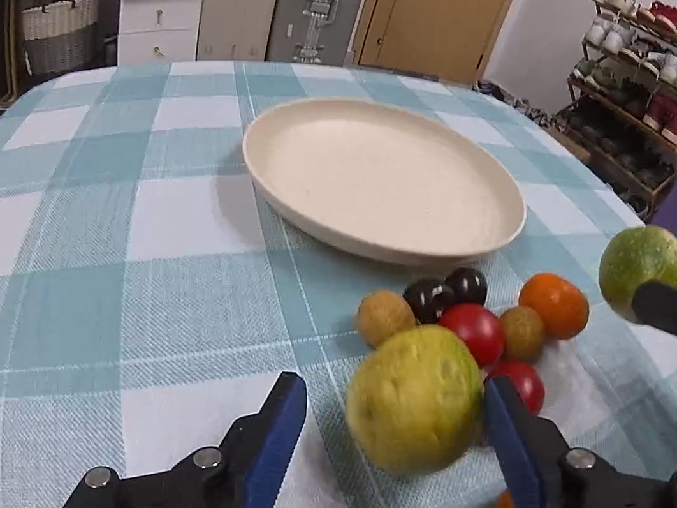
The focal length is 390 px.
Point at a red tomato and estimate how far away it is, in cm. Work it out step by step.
Pixel: (468, 321)
Edges: (453, 306), (501, 355)
Apparent size = sqrt((501 - 453)**2 + (355 - 306)**2) = 69 px
True size ~ 3.2 cm
Depth = focal length * true size / apparent size = 390 * 3.2 / 69 = 18.1 cm
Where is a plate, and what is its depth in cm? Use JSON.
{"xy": [383, 183], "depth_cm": 28.2}
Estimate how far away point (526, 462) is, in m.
0.077
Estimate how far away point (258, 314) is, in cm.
17.9
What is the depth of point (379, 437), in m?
0.110
